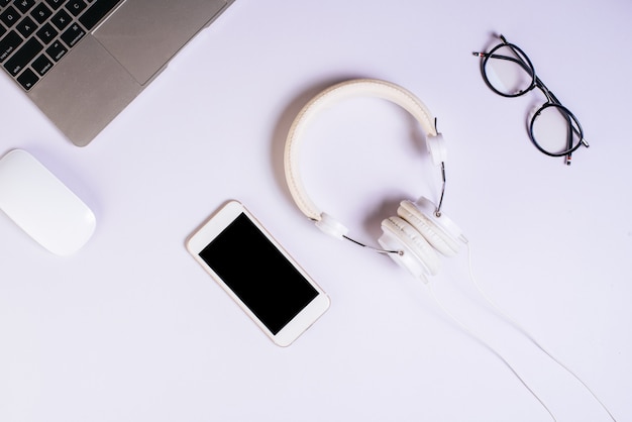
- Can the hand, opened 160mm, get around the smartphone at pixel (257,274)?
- yes
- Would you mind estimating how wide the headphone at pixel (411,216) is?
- around 137mm
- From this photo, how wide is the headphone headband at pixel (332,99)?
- around 133mm
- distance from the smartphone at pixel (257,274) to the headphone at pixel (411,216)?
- around 156mm
